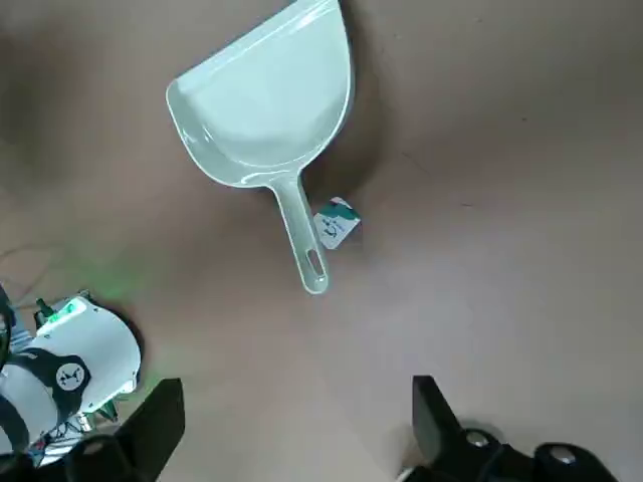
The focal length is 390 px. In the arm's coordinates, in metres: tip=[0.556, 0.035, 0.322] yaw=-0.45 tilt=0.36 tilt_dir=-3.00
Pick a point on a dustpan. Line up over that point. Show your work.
Dustpan: at (263, 105)
Spot straight below the gripper: (398, 208)
Error right in the image ≈ -0.161 m
Error up in the image ≈ 0.114 m
Image right, in the arm's axes = (cos(yaw), sin(yaw)) = (cos(-0.45), sin(-0.45)) = (0.900, -0.435)
Image up, in the arm's axes = (-sin(yaw), cos(yaw)) = (0.435, 0.900)
Move = error right × image right + error up × image up = -0.161 × (0.900, -0.435) + 0.114 × (0.435, 0.900) = (-0.095, 0.173) m
New position = tip + move = (0.556, 0.035) + (-0.095, 0.173) = (0.461, 0.208) m
Length of the move = √((-0.095)² + 0.173²) = 0.197 m
Lined up before the move (within 0.02 m)? 0.197 ≥ 0.02, so no
